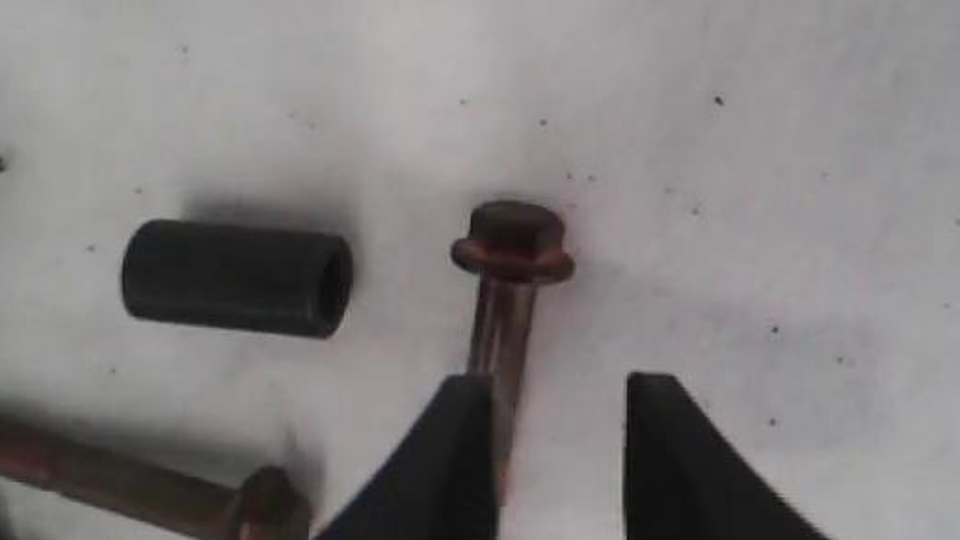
Question: A lid slides in horizontally and hides the copper bolt at (512, 280) only after hiding the loose sleeve at (237, 276). From which side of the image does it enter: left or right?
Answer: left

Question: Using column numbers that increase to the right, is the column of the copper bolt at (512, 280) the smaller number compared with the loose sleeve at (237, 276)?
Answer: no

